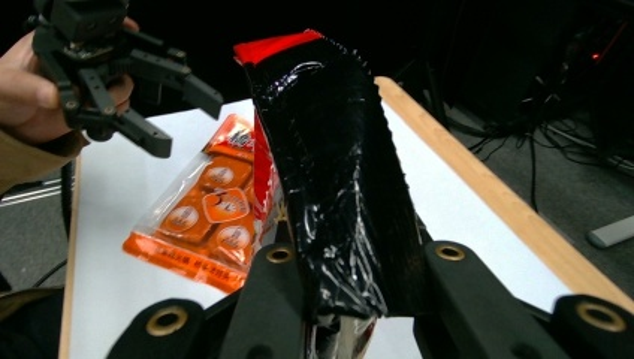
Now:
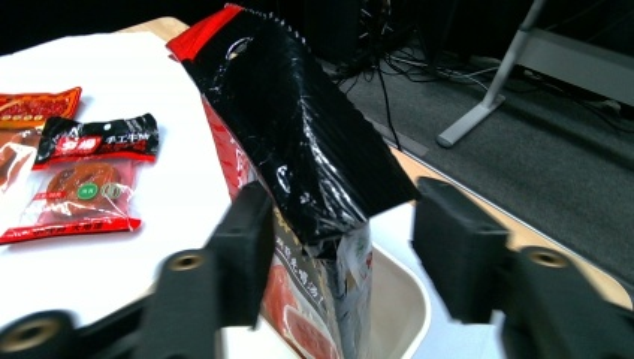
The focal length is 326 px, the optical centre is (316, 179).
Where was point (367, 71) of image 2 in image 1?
[517, 136]
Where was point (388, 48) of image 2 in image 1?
[548, 117]
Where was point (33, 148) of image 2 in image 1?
hidden
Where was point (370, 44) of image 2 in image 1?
[532, 110]
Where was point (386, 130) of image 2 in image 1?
[526, 206]
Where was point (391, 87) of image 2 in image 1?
[541, 160]
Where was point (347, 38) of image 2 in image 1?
[509, 100]
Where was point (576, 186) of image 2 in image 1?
out of view
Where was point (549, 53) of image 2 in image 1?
out of view
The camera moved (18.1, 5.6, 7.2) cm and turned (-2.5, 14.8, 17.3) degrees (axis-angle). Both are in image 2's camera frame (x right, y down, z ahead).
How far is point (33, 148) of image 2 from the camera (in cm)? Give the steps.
In image 1: hidden, so can't triangulate
Depth by eye: about 34.6 cm
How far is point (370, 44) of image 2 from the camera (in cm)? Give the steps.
In image 1: (532, 110)
Lens distortion: small
Without the rotation = (532, 110) rotated by (2.5, -14.8, -17.3) degrees = (402, 60)
Shift in x = 402 - 370 = 32 px
Pixels from centre = 402 - 316 = 86 px
Depth = (focal length * move right - pixels from centre * move ahead) / shift = (326 * 18.1 - 86 * 7.2) / 32 = (5900.6 - 619.2) / 32 = 5281.4 / 32 = 165.0 cm
